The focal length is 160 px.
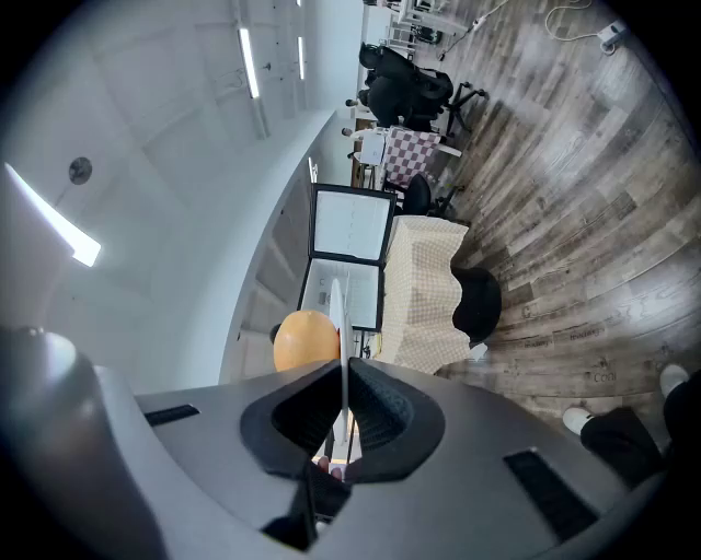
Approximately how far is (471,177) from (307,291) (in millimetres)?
1687

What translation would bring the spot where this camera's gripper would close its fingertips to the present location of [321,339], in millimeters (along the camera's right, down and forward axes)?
(-16, -4, 19)

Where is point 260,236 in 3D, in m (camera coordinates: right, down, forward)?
(-1.239, -0.560, 2.070)

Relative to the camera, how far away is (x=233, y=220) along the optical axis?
2025 mm

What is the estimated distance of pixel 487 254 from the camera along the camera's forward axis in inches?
39.51

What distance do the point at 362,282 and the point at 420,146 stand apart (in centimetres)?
146.0

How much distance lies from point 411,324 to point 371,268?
0.493m

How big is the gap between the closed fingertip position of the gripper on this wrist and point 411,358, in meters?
0.630

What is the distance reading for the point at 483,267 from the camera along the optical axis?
1046 millimetres

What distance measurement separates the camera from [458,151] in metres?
1.254

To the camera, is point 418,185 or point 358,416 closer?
point 358,416

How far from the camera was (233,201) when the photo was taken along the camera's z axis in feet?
6.792

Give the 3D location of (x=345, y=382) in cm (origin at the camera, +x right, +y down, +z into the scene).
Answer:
(-0.3, 7.0, 10.0)

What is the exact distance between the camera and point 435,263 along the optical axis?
0.639 meters

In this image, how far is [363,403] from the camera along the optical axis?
3.49 inches

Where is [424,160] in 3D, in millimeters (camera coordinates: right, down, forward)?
(760, -1208, 1405)

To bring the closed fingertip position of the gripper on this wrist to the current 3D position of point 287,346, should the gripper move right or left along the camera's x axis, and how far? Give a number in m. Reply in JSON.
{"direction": "left", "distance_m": 0.043}

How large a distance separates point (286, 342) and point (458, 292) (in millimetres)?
639

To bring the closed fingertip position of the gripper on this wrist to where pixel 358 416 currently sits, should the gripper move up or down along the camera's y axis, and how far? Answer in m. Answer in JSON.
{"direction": "down", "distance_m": 0.043}

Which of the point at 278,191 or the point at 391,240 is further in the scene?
the point at 278,191

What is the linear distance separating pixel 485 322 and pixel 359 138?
4.636 m

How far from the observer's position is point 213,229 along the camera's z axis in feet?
5.948

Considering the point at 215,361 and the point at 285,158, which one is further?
the point at 285,158

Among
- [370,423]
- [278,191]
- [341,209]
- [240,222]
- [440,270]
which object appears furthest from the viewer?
[278,191]

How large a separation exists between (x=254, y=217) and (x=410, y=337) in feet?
8.326

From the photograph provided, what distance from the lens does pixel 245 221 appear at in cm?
210.3

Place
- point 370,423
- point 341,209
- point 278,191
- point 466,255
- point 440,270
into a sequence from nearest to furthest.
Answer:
point 370,423 < point 440,270 < point 341,209 < point 466,255 < point 278,191
